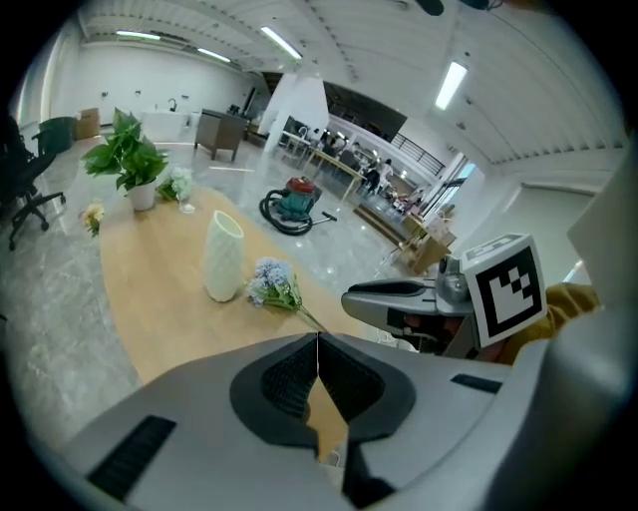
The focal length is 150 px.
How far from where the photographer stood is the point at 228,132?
5.824ft

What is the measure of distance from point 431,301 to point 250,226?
1.879 ft

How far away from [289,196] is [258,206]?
0.378 metres

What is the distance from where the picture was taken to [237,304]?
317mm

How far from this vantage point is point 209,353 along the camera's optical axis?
0.719 ft

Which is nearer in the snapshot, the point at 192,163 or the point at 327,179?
the point at 192,163

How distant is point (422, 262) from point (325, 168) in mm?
3354

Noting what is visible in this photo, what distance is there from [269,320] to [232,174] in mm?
2336

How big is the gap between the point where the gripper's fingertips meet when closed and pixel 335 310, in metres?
0.356

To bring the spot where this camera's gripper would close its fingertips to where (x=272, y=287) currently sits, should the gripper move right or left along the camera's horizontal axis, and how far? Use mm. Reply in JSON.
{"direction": "left", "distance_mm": 111}

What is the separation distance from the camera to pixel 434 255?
2238 millimetres

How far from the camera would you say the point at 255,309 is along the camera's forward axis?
332 mm

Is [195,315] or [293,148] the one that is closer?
[195,315]

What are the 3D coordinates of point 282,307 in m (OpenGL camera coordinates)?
(-0.091, -0.128, -0.368)

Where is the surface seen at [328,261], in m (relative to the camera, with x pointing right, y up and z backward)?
(0.099, -0.043, -1.463)

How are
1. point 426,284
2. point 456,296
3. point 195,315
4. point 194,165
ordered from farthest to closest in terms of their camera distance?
point 194,165, point 195,315, point 426,284, point 456,296

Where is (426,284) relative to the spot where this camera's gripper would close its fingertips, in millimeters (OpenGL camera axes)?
(112, 23, -36)

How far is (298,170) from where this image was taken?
12.529 ft

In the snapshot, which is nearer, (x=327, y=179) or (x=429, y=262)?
(x=429, y=262)

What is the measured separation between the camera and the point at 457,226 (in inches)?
100.48

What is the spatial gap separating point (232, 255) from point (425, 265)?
294.6 cm

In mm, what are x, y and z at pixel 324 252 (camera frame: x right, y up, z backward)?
(64, 58, -1549)

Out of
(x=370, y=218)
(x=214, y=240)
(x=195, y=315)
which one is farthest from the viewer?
(x=370, y=218)

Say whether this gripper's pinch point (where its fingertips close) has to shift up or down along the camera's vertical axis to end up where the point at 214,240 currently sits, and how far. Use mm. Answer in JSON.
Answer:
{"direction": "up", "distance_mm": 79}

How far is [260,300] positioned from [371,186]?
5349 mm

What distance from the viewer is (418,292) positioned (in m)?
0.134

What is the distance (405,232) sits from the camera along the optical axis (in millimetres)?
3324
